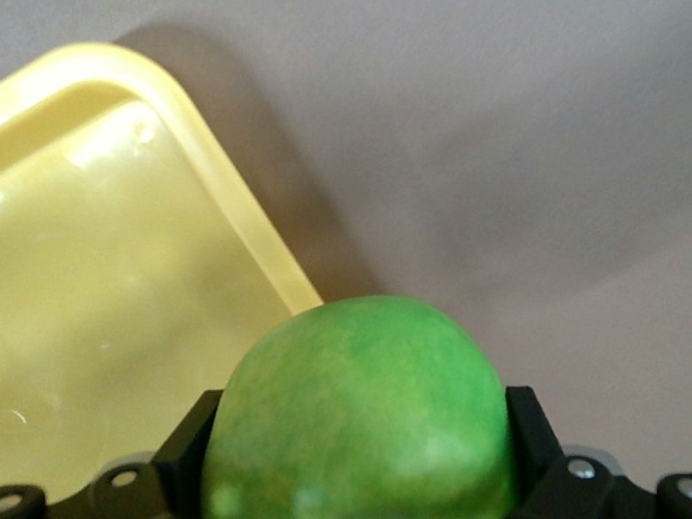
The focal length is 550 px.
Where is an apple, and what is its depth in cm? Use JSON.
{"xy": [362, 415], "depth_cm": 11.5}
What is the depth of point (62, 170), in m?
0.23
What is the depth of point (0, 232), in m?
0.24
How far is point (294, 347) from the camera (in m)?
0.13
